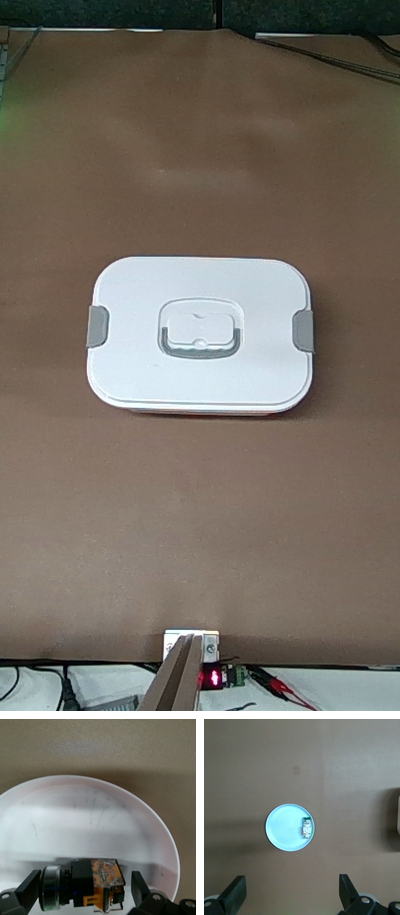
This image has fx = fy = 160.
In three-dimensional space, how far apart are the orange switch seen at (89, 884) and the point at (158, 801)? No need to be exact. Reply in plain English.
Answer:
Looks like 9 centimetres.
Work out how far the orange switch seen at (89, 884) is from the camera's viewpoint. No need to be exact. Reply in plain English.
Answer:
Looks like 12 centimetres.
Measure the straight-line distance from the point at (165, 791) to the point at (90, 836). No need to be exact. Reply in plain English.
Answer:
They're about 8 centimetres apart.
